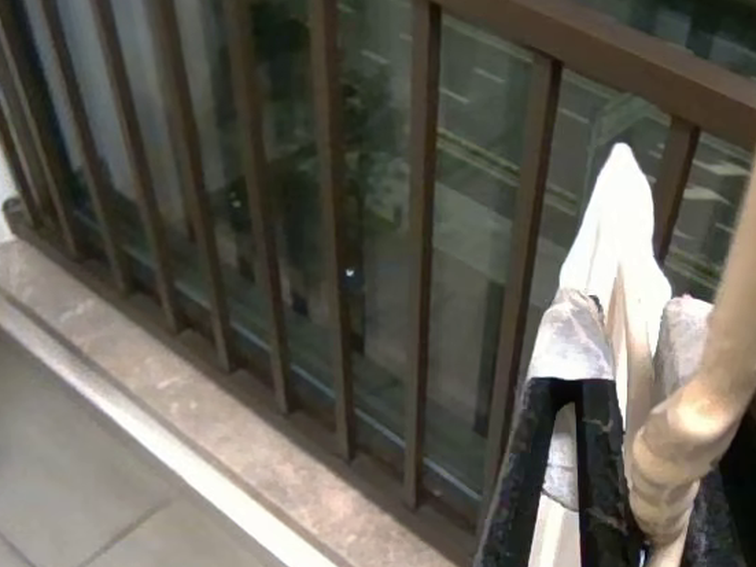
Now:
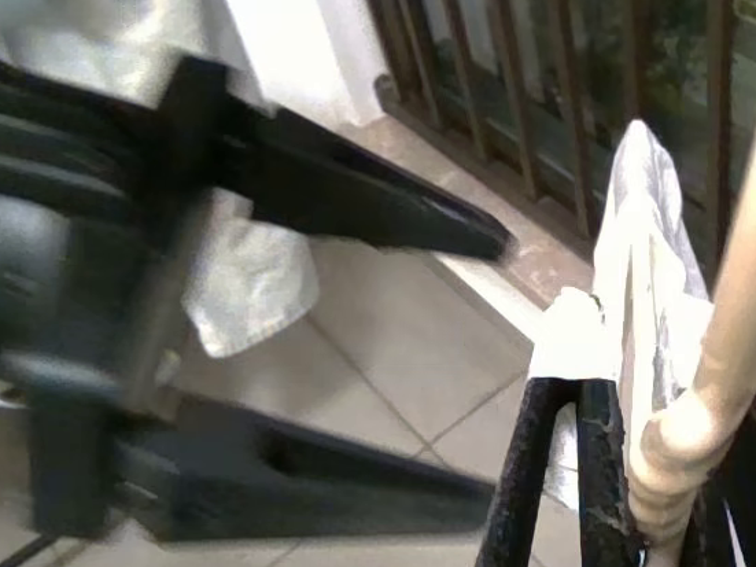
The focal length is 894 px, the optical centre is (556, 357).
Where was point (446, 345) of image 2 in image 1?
[79, 476]
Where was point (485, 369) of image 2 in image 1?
[123, 501]
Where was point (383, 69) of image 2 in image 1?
[12, 192]
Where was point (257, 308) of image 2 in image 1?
out of view
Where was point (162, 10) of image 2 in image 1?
out of view
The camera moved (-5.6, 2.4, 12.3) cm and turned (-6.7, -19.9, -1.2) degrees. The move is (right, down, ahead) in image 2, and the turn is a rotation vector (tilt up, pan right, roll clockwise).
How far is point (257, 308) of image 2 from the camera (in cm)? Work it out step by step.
Match in image 1: out of view, so can't triangulate
Depth ≈ 124.7 cm
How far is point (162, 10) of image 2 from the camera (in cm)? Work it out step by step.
Match in image 1: out of view, so can't triangulate
Depth ≈ 93.1 cm
